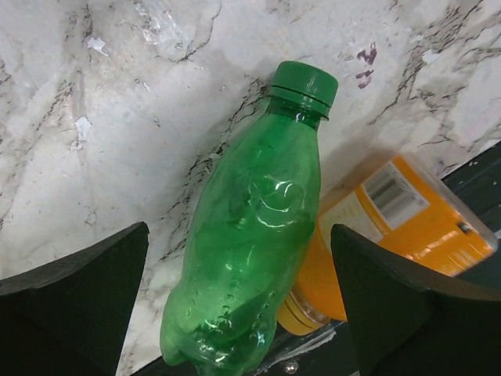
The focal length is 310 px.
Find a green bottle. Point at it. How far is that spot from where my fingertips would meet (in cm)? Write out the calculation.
Where the fingertips would meet: pixel (239, 230), depth ≈ 14.9 cm
Green bottle: pixel (253, 225), depth ≈ 13.0 cm
Ahead = object depth - fingertip depth = 13.0 - 14.9 = -1.9 cm
Right of the fingertips ≈ 0.7 cm
Down from the fingertips ≈ -0.5 cm
Straight-line distance = sqrt(ahead^2 + right^2 + down^2) = sqrt((-1.9)^2 + 0.7^2 + (-0.5)^2) = 2.1 cm
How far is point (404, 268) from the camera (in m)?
0.09
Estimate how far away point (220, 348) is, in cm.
14.7
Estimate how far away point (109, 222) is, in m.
0.18
